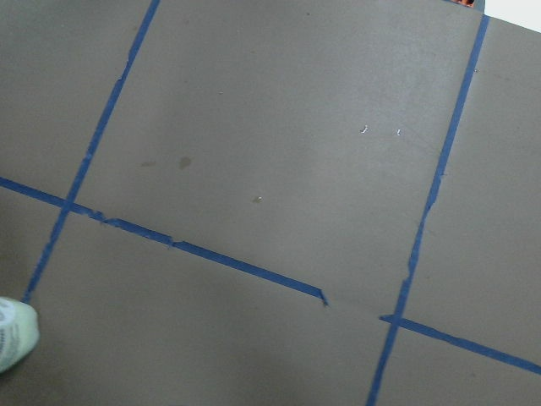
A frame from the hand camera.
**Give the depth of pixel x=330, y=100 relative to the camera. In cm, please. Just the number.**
47.4

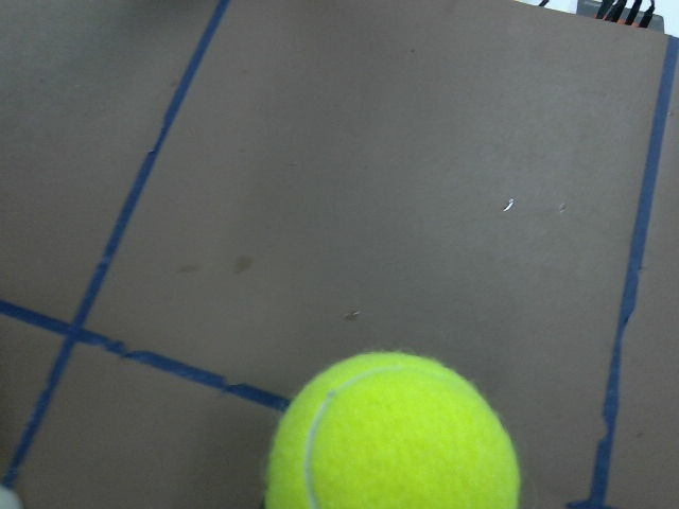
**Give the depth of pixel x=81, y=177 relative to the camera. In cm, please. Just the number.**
42.2

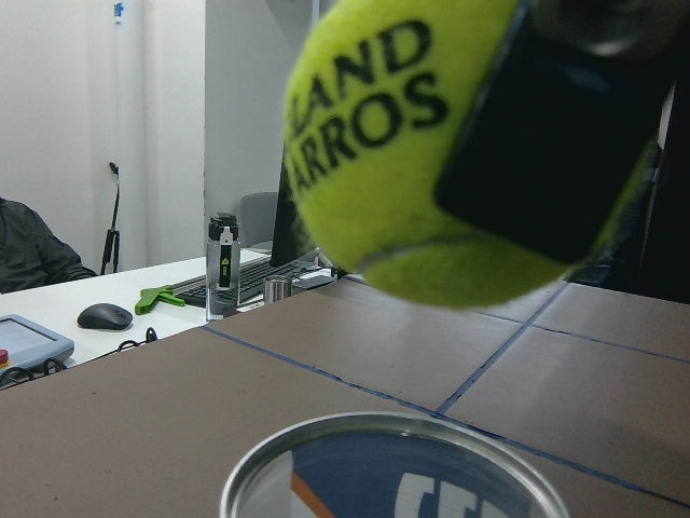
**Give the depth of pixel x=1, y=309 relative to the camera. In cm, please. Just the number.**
106.7

